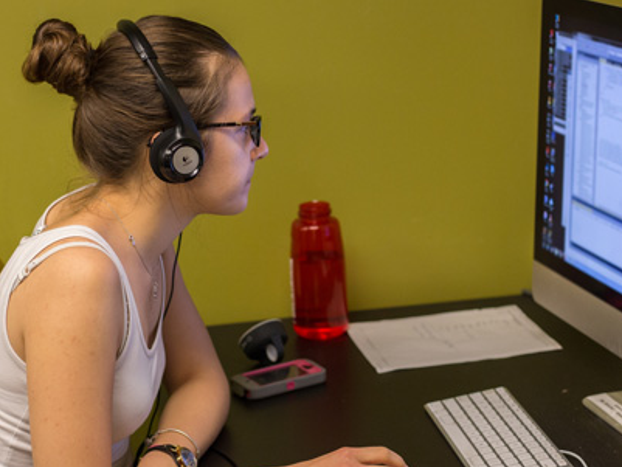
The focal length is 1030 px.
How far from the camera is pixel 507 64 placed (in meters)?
1.92

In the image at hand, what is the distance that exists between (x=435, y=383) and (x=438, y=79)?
0.60 metres

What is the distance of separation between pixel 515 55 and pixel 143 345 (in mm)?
965

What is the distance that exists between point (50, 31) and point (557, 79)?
0.73 meters

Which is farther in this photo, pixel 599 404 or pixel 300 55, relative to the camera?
pixel 300 55

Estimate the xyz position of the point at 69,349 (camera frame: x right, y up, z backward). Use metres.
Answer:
(-0.27, -0.13, -1.16)

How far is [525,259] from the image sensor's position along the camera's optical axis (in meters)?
2.03

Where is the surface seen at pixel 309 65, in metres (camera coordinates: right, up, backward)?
(0.00, 0.30, -1.84)

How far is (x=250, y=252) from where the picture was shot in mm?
1913

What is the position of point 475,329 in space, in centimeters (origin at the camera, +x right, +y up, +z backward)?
(29, -17, -180)

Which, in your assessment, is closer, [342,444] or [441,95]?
[342,444]

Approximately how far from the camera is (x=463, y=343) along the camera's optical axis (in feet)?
5.72

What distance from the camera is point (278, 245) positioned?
6.30ft

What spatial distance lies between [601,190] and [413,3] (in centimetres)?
58

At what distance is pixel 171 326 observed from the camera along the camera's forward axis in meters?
1.55

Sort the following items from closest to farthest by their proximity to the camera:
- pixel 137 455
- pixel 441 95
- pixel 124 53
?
pixel 124 53 < pixel 137 455 < pixel 441 95

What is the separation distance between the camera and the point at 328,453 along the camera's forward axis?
1.31m

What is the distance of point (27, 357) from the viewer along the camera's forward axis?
1.19 metres

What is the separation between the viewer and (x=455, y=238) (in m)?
1.99

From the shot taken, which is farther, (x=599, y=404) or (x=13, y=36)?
(x=13, y=36)

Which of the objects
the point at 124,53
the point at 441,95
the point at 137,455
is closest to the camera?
the point at 124,53

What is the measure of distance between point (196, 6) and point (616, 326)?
88 cm

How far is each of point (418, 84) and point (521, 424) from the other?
738 millimetres
